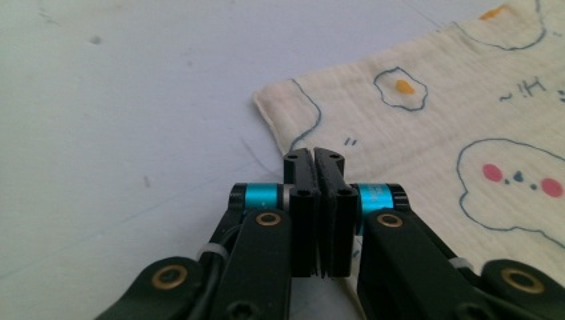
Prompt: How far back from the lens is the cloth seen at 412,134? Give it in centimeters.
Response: Estimated at 13.6 centimeters.

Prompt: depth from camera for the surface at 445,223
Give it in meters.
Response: The surface at 445,223 sits about 0.113 meters away.

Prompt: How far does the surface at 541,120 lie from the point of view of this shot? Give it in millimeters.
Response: Looks like 144 millimeters.

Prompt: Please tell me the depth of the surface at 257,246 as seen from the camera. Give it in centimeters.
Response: 6.2 centimeters, roughly.

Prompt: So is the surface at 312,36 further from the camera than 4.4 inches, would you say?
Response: yes

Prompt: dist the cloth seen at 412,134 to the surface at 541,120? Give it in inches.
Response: About 2.7 inches, straight-line.

